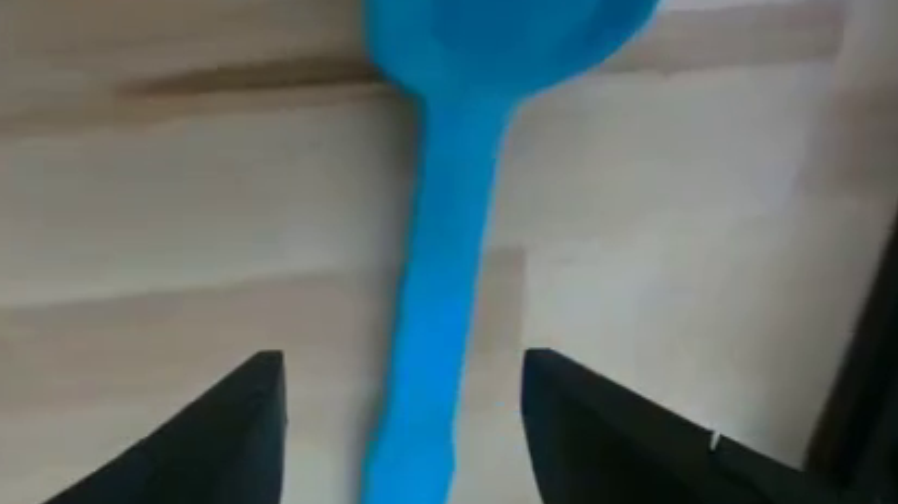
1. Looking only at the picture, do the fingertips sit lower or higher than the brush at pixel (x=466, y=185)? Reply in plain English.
The fingertips are lower in the picture.
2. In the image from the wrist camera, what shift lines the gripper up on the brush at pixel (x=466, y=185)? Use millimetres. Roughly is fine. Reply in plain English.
Needs 10 mm right and 24 mm up to point at the brush at pixel (x=466, y=185).
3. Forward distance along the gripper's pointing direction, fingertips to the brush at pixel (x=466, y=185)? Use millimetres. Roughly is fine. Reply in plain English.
Roughly 28 mm.
